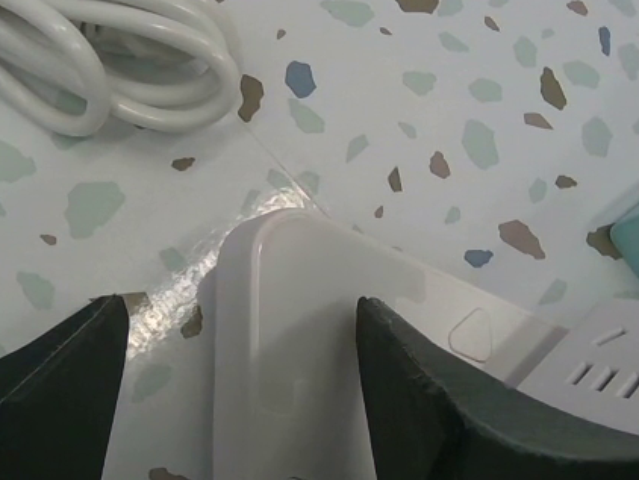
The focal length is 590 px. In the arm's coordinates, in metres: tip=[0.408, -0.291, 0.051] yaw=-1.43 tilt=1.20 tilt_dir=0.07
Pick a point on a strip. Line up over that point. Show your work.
Strip: at (294, 374)
Where the gripper would land: (239, 309)
Offset right in the image ~ 0.013 m
Offset up in the image ~ -0.016 m
Image right, in the arm's axes = (cos(yaw), sin(yaw)) = (cos(-1.43), sin(-1.43)) = (0.140, -0.990)
Image up, in the arm's axes = (-sin(yaw), cos(yaw)) = (0.990, 0.140)
Move = offset right * image right + offset up * image up = 0.013 * (0.140, -0.990) + (-0.016) * (0.990, 0.140) = (-0.014, -0.015) m
Goal = tip + move = (0.408, -0.291) + (-0.014, -0.015) = (0.394, -0.306) m
Length of the move = sqrt((-0.014)**2 + (-0.015)**2) = 0.021 m
Already lined up (within 0.02 m)? 0.021 >= 0.02, so no
